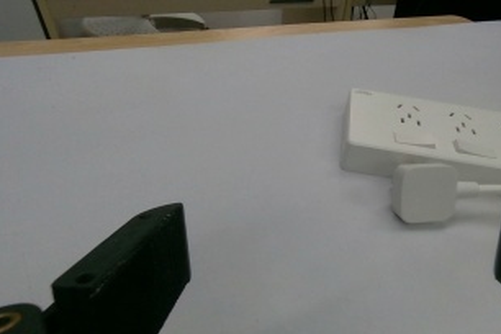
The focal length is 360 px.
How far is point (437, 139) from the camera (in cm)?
26.1
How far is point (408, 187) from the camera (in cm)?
21.5
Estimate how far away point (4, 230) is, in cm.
19.1
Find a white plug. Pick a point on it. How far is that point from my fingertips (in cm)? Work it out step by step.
Where the fingertips would meet: pixel (335, 220), depth ≈ 11.4 cm
White plug: pixel (423, 192), depth ≈ 21.7 cm
Ahead = object depth - fingertip depth = 21.7 - 11.4 = 10.3 cm
Right of the fingertips ≈ 6.3 cm
Down from the fingertips ≈ -1.0 cm
Straight-line distance = sqrt(ahead^2 + right^2 + down^2) = sqrt(10.3^2 + 6.3^2 + (-1.0)^2) = 12.1 cm
